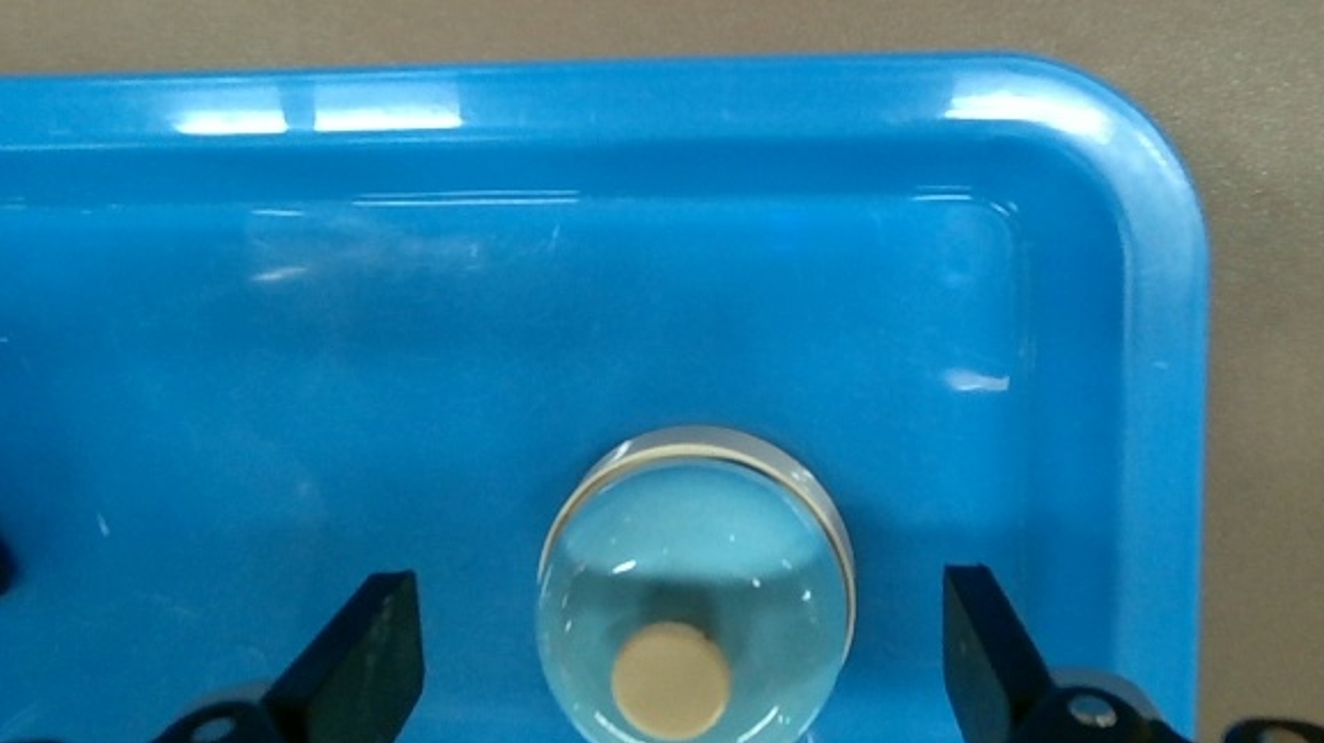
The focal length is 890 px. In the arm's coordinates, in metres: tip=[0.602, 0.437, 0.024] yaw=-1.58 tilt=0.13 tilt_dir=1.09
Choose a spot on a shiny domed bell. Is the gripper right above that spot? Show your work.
Shiny domed bell: pixel (698, 601)
Where the gripper would land: (681, 583)
Offset right in the image ≈ 0.006 m
Offset up in the image ≈ 0.002 m
Image right, in the arm's axes = (cos(yaw), sin(yaw)) = (cos(-1.58), sin(-1.58)) = (-0.009, -1.000)
Image up, in the arm's axes = (-sin(yaw), cos(yaw)) = (1.000, -0.009)
Move = offset right · image right + offset up · image up = 0.006 · (-0.009, -1.000) + 0.002 · (1.000, -0.009) = (0.002, -0.006) m
Target = tip + move = (0.602, 0.437) + (0.002, -0.006) = (0.604, 0.431) m
Length of the move = √(0.002² + (-0.006)²) = 0.006 m
Lined up (within 0.02 m)? 0.006 < 0.02, so yes
